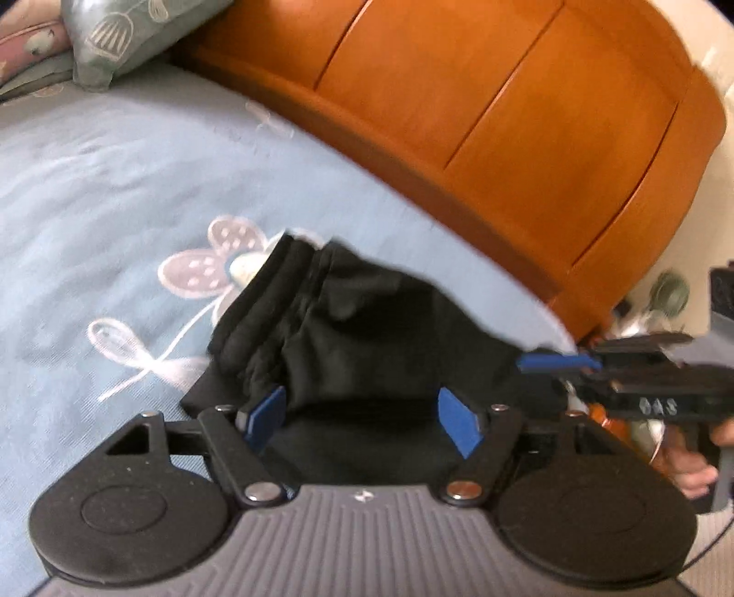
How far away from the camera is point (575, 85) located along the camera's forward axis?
0.343 metres

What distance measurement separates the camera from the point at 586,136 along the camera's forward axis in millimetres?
375

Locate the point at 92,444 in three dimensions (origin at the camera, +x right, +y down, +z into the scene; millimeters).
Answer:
(-156, 78, 138)

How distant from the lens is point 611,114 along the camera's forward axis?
338 mm

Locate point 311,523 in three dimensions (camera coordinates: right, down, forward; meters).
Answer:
(-0.010, 0.039, 0.053)

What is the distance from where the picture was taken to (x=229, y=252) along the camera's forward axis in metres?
0.283

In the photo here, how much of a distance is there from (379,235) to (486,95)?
0.279 m

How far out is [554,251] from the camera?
47.8 cm

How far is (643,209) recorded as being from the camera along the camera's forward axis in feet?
1.237

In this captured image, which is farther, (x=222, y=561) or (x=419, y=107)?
(x=419, y=107)

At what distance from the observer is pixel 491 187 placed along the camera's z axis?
1.557 feet

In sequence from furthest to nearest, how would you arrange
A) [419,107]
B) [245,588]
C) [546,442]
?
[419,107]
[546,442]
[245,588]

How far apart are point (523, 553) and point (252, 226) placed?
0.332 m

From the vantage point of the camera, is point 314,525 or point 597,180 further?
point 597,180

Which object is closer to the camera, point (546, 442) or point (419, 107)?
point (546, 442)

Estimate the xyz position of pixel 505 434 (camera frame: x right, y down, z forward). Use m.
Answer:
(0.039, 0.034, 0.083)

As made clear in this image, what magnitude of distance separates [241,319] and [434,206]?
0.395m

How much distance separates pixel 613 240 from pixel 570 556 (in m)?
0.546

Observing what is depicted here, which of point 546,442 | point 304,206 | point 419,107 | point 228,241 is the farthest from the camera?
point 419,107

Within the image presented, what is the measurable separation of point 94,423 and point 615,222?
640 millimetres

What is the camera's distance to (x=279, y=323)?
21.0cm

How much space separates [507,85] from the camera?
0.388 m

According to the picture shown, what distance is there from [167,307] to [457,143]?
1.471ft
